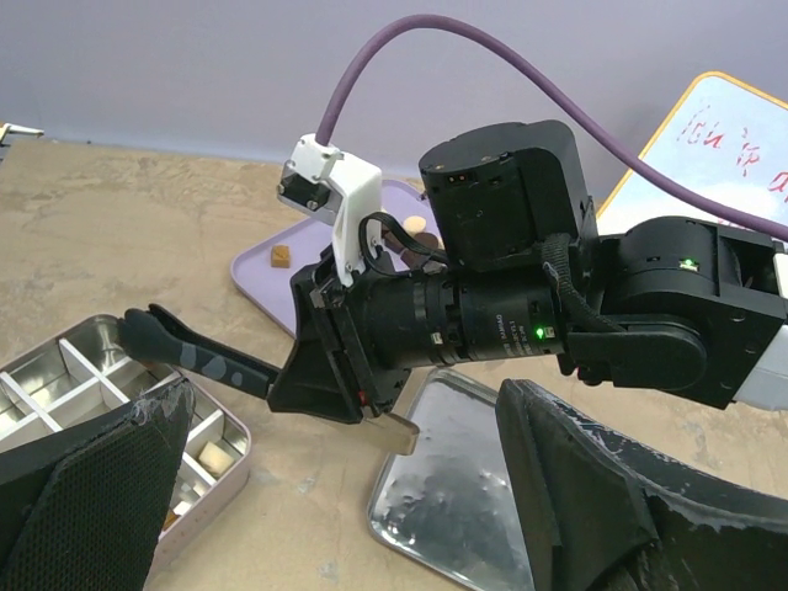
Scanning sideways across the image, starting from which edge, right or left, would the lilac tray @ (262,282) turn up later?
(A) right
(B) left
A
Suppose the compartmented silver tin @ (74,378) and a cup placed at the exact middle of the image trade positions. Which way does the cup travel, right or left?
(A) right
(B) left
B
